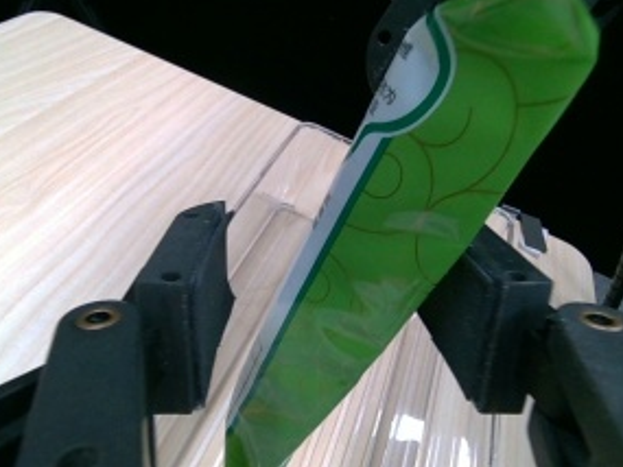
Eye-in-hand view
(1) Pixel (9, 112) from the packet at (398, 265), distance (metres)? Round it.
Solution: Best guess: 0.39 m.
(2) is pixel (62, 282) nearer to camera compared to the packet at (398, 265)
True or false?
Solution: false
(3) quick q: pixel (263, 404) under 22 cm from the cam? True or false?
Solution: true
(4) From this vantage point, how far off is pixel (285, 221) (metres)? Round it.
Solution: Roughly 0.37 m.
